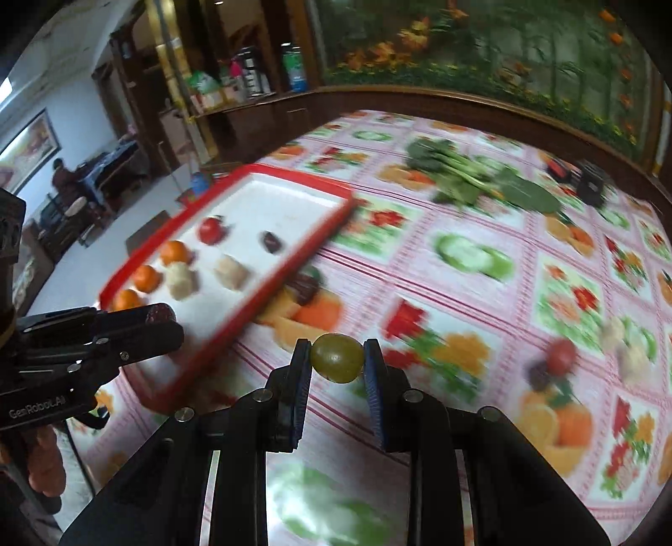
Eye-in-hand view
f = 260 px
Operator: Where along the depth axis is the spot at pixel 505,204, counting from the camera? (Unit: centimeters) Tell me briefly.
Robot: The camera is 26.8 cm from the spot at pixel 505,204.
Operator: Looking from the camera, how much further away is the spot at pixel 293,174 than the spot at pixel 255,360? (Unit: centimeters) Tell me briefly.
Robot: About 12.5 cm.
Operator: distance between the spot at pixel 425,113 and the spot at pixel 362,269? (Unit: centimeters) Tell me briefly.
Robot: Looks like 110.6 cm.
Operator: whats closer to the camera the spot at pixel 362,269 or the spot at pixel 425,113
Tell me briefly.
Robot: I'd say the spot at pixel 362,269.
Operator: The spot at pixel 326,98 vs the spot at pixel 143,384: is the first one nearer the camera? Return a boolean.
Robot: False
